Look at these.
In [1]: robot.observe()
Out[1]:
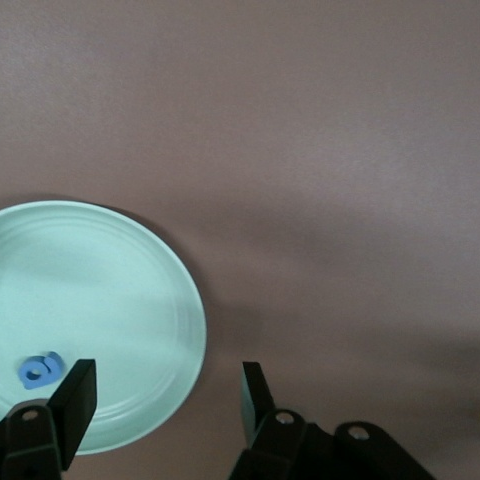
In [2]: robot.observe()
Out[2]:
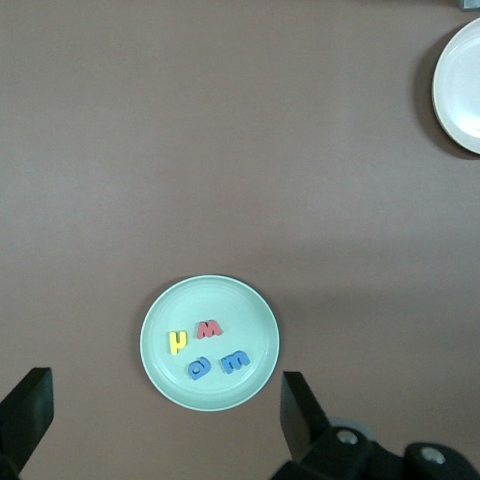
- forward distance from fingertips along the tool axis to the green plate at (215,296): 40.4 cm
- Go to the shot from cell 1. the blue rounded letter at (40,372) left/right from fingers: left 10.8 cm
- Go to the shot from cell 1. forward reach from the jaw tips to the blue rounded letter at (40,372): 13.2 cm
